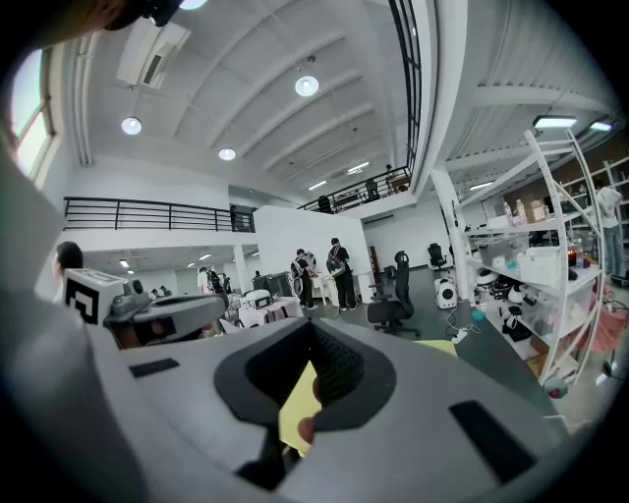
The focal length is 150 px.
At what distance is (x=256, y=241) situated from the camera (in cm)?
558.7

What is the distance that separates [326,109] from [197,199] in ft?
18.05

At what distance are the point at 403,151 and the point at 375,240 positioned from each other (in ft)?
14.11

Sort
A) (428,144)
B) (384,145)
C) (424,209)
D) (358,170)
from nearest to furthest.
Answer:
(428,144)
(424,209)
(384,145)
(358,170)

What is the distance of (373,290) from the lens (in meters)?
3.29

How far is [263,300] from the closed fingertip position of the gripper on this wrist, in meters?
2.06

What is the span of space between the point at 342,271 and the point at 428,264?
13.414 ft

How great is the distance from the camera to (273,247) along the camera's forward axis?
16.587 ft

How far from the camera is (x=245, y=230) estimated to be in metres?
5.70

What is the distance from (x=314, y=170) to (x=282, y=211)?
4.23m

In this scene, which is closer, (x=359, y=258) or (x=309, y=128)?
(x=359, y=258)

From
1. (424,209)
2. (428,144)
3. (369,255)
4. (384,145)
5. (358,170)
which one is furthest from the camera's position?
(358,170)

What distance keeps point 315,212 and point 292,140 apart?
376.0 cm

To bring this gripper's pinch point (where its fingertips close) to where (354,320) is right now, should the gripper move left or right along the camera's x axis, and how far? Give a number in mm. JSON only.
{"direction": "right", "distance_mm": 772}

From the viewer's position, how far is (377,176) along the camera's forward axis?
187.62 inches

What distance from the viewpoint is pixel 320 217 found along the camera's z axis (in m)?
4.16

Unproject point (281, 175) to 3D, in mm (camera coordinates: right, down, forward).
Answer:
(-1678, -3889, 7474)

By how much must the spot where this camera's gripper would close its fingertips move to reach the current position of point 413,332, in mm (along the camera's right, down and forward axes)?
(1356, 1093, 1497)

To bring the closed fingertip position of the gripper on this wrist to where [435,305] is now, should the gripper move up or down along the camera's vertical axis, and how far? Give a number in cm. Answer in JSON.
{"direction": "down", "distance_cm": 97.7}

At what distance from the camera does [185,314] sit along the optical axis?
0.366ft

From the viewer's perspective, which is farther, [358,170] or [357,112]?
[358,170]

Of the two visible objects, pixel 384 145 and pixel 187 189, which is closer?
pixel 187 189

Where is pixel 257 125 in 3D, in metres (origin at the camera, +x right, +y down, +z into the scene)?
(-1.963, -4.390, 4.266)

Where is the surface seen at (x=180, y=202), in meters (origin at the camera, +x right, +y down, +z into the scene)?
(-4.176, -1.403, 3.662)

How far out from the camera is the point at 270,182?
277.75 inches

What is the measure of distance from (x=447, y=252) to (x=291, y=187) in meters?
8.24

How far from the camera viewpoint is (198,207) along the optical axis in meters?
4.04
